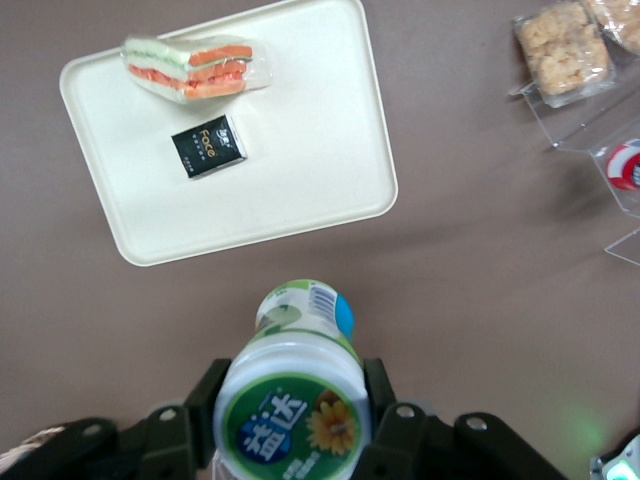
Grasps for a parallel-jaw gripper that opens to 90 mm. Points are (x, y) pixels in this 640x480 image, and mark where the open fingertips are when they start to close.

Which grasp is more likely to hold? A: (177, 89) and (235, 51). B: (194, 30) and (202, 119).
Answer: B

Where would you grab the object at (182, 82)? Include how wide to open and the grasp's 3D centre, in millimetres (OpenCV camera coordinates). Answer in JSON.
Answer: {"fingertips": [[191, 28], [205, 118]], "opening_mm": 87, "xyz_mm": [-129, -170, 392]}

